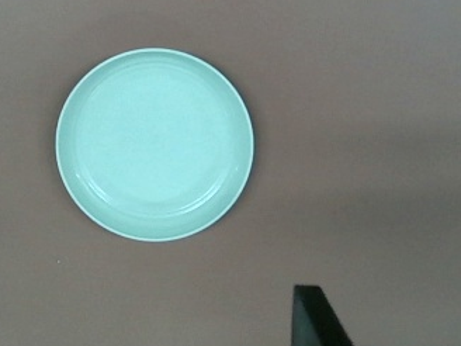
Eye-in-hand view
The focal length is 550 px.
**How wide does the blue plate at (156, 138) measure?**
Around 198mm, I'd say.

